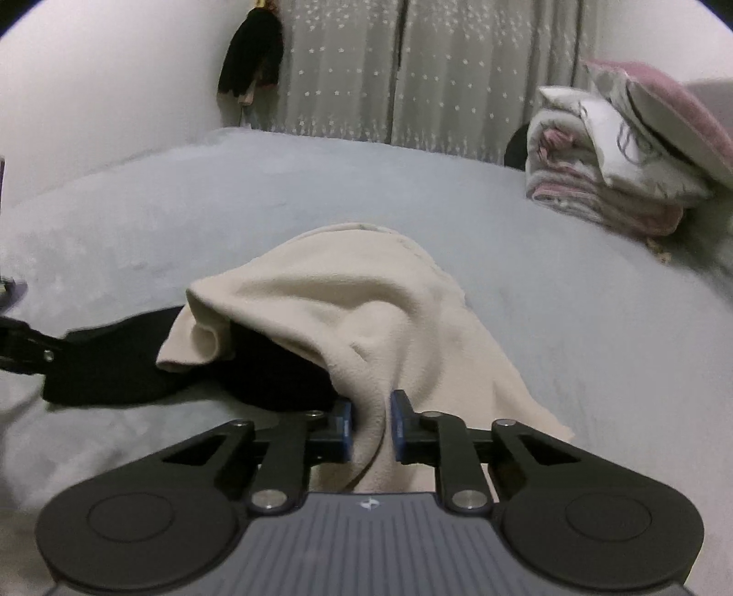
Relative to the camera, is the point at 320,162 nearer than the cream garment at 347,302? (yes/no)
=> no
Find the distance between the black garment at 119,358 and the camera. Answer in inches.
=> approximately 8.1 in
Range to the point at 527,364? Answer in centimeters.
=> approximately 25.8 cm
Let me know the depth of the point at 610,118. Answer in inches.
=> approximately 24.1 in
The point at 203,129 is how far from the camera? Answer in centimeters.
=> approximately 208.5 cm
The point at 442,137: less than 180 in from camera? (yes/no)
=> yes
